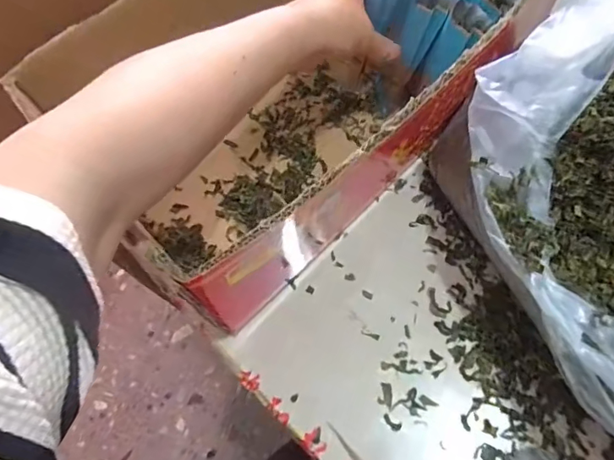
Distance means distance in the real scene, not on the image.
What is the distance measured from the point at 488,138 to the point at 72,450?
989 mm

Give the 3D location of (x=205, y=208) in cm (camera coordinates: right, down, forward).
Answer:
(-9.1, -2.2, 44.7)

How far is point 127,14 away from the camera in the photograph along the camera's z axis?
15.01 inches

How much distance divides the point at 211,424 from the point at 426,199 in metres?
0.735

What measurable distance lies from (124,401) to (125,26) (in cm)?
84.3

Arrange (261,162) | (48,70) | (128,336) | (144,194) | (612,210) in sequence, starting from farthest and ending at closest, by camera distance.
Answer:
(128,336), (261,162), (48,70), (612,210), (144,194)

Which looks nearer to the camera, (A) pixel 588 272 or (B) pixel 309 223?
(A) pixel 588 272

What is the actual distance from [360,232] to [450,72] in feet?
0.548

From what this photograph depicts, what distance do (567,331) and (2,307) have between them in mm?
288

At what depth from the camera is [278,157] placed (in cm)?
47.3

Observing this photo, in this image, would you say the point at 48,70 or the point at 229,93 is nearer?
the point at 229,93

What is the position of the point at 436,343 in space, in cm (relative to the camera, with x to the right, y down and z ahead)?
(10.5, 8.9, 38.9)

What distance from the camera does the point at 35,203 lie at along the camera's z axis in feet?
0.641

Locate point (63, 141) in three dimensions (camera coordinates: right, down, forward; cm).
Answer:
(-10.6, -4.0, 21.8)

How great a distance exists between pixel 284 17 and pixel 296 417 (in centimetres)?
28.9

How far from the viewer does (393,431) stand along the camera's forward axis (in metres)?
0.369

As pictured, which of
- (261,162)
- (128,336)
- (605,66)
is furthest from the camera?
(128,336)

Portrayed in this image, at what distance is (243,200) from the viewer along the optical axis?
16.63 inches

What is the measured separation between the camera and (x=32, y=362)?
0.610 feet

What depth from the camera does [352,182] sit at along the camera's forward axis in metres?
0.453

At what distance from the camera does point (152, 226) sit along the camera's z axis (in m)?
0.443

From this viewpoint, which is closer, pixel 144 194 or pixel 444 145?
pixel 144 194

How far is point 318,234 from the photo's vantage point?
43.2cm
